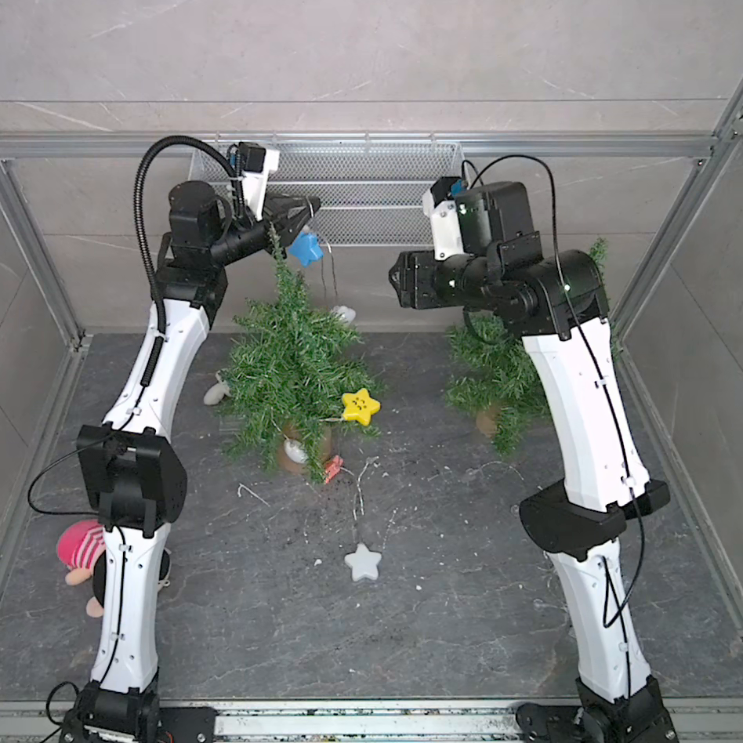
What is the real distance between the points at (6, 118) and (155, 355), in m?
0.575
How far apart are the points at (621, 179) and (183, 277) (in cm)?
80.1
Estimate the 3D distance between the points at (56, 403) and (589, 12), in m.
1.147
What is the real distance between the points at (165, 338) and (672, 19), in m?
0.835
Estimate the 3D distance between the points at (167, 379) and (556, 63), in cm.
73.9
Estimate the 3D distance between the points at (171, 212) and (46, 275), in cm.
56.7
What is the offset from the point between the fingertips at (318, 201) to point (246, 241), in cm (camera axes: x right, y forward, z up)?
-9.6, -6.0, -7.2
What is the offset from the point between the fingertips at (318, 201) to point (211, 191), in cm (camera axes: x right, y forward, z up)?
-13.0, -12.8, -2.8
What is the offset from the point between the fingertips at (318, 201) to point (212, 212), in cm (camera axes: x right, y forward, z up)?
-12.9, -12.3, -5.1
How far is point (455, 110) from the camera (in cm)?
90.7
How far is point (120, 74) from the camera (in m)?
0.859
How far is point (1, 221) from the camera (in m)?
1.010
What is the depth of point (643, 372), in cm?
122.5
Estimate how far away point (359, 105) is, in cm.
89.9
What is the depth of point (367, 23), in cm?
81.4
